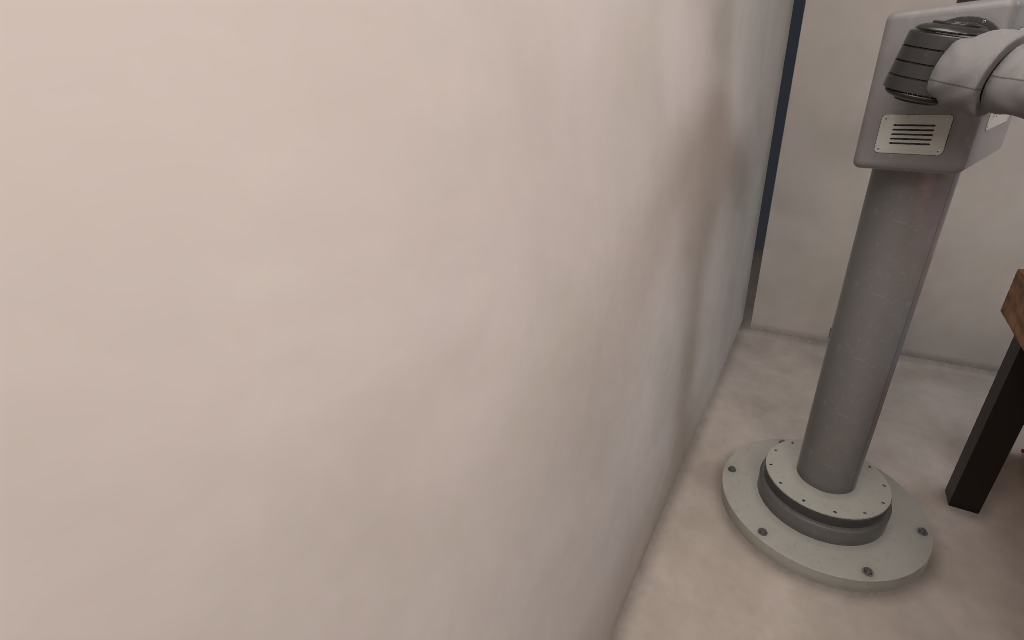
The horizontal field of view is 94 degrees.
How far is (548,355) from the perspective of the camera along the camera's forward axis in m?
0.575

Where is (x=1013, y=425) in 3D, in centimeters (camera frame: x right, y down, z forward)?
(134.0, 28.2, 128.8)

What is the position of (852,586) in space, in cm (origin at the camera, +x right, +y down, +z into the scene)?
(87.3, 68.3, 123.5)

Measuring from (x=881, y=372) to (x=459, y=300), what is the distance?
122.2 cm

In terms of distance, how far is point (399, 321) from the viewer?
34.8 cm

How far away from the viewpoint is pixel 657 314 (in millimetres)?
989

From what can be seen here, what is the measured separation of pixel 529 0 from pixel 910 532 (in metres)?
1.665

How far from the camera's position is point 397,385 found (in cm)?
35.8

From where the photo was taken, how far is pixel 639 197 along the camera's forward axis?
75.5 cm

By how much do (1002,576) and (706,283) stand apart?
105.7 centimetres

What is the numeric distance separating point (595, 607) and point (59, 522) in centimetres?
101.3

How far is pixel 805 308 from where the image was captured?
2329 mm

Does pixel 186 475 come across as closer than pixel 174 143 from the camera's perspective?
No

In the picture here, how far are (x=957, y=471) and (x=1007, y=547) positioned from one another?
0.210 metres

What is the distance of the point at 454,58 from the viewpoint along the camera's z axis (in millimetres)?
346

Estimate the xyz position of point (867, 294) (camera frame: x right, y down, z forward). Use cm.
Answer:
(82.0, -5.9, 111.2)

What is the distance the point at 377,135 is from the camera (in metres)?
0.301

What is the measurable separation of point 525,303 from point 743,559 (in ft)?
4.121

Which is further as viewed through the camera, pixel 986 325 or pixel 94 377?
pixel 986 325

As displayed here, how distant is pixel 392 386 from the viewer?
0.354 metres

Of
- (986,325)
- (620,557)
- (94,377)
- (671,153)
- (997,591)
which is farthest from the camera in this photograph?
(986,325)

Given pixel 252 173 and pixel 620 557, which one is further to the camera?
pixel 620 557

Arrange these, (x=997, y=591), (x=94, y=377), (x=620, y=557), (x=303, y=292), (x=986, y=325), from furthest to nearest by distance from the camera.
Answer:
(x=986, y=325)
(x=997, y=591)
(x=620, y=557)
(x=303, y=292)
(x=94, y=377)
